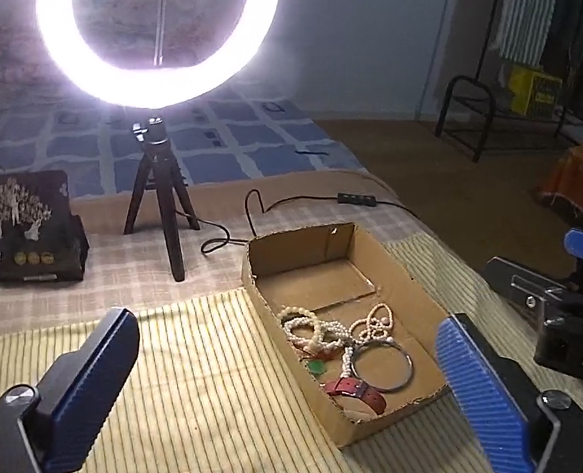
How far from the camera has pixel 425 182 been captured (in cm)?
158.8

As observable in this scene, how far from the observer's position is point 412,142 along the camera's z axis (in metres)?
1.93

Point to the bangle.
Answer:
(384, 366)

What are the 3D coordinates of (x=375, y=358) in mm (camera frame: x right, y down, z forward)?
(93, 137, 426)

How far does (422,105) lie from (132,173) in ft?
6.36

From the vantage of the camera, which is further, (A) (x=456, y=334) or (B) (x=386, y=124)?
(B) (x=386, y=124)

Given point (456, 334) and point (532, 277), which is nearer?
point (456, 334)

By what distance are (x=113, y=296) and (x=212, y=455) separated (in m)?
0.23

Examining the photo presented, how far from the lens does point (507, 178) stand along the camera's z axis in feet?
5.74

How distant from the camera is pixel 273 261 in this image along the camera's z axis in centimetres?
50.9

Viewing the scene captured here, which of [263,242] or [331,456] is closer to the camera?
[331,456]

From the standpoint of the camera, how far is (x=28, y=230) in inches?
15.94

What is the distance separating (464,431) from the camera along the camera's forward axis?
0.36 m

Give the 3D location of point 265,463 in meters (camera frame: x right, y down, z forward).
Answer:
(-0.023, 0.206, 0.319)

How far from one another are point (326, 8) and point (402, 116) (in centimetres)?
82.0

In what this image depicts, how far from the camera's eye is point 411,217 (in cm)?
69.3

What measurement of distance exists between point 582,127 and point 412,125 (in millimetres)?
1767

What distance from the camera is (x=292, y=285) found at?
0.51m
